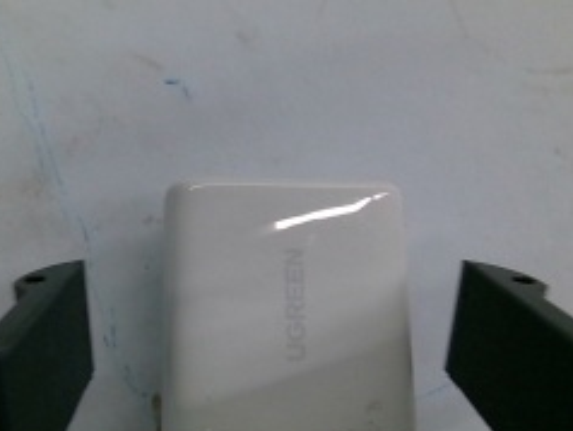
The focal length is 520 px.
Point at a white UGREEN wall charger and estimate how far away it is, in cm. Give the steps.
Location: (290, 350)
Endpoints: (167, 349), (408, 349)
Size in the image = 408 - 167 = 241 px
Actual size ≈ 4.4 cm
Depth = focal length × actual size / size in the image = 520 × 4.4 / 241 = 9.5 cm
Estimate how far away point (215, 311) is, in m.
0.095
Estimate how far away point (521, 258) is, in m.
0.128
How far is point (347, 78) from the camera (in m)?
0.133
